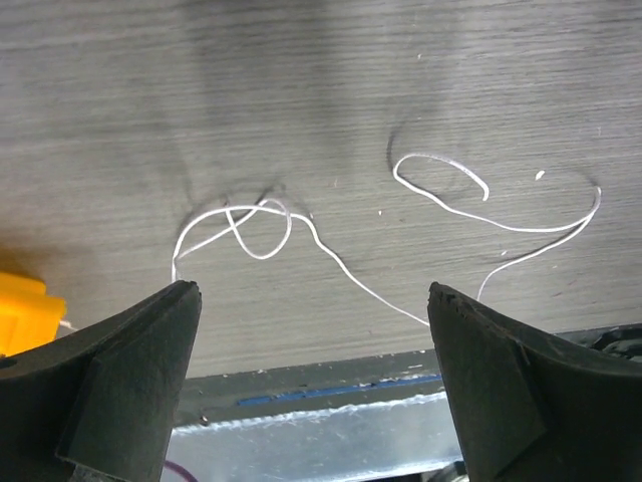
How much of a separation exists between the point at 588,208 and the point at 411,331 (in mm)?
147

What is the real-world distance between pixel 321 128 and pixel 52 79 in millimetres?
93

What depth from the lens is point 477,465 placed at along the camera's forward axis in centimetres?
10.5

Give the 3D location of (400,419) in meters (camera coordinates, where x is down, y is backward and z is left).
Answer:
(0.212, -0.473, -0.095)

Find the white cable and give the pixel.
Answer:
(263, 257)

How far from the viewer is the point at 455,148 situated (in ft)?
0.568

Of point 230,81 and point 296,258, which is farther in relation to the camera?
point 296,258

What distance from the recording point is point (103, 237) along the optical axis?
0.610 feet

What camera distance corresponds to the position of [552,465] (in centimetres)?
7.4

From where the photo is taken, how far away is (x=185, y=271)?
0.213 metres

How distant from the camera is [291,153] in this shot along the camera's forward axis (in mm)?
164

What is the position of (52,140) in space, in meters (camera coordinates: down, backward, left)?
(-0.038, -0.145, 0.100)

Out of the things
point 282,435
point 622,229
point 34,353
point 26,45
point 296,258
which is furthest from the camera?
point 282,435

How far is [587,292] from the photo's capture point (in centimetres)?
29.5

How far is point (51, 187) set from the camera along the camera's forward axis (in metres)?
0.160

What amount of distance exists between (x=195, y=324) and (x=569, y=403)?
11.8 centimetres

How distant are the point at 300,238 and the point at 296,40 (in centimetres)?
9.9

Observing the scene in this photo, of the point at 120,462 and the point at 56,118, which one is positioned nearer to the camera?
the point at 120,462
